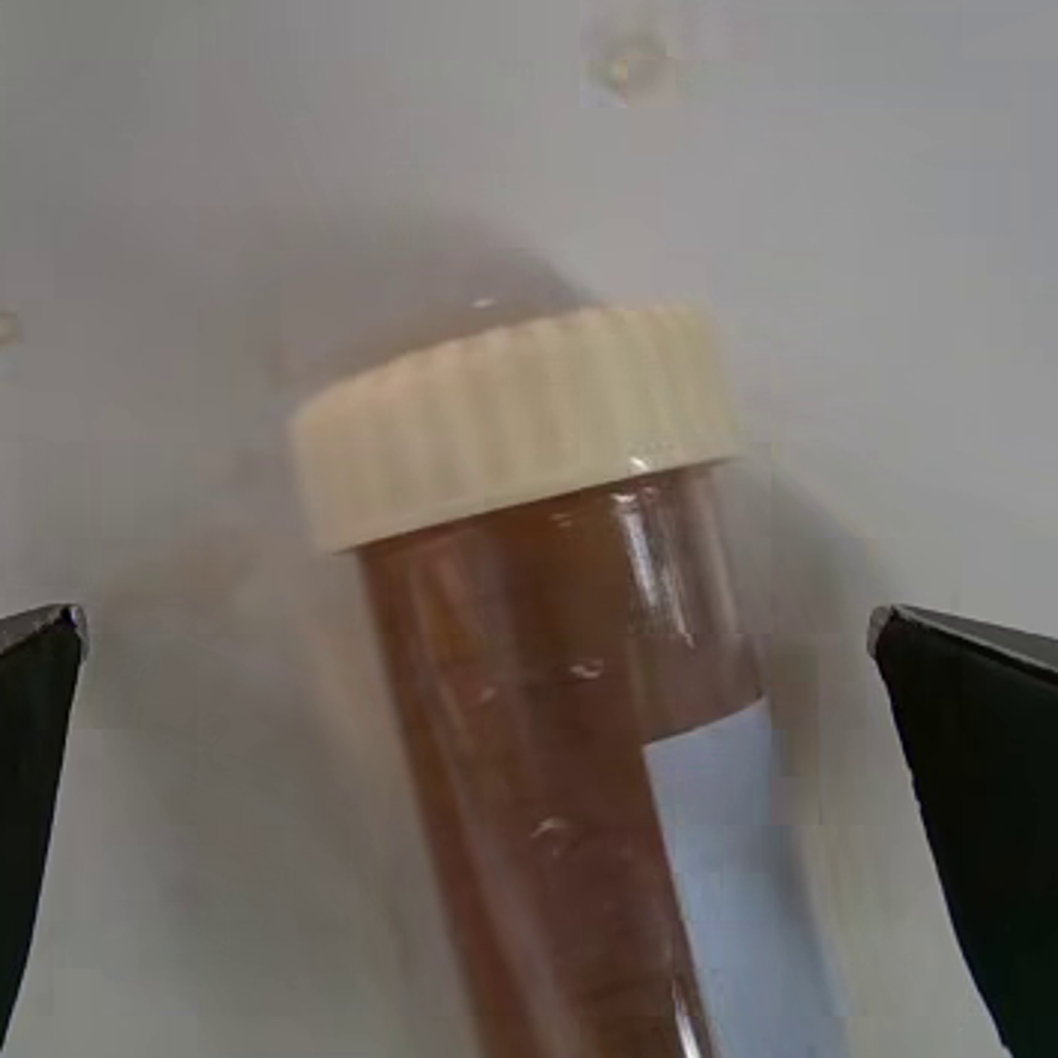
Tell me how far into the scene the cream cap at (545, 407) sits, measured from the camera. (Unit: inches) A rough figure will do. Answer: 3 inches
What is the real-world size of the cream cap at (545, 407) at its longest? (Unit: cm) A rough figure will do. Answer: 3 centimeters
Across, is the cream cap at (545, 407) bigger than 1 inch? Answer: no
